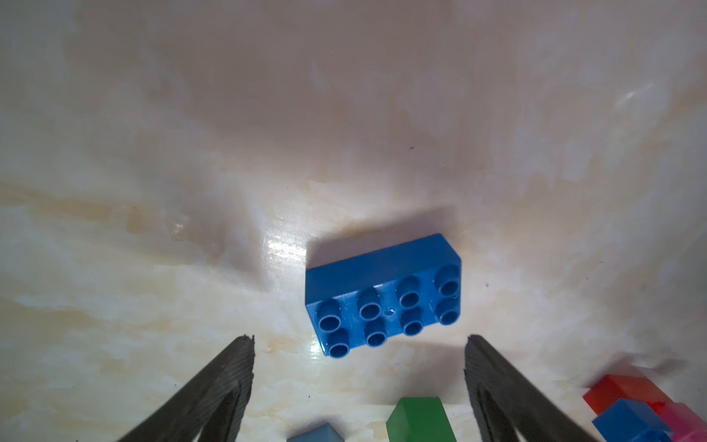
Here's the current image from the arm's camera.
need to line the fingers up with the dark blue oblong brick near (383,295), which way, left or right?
right

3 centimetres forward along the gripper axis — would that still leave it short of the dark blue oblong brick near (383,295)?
no

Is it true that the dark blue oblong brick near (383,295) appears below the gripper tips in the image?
no

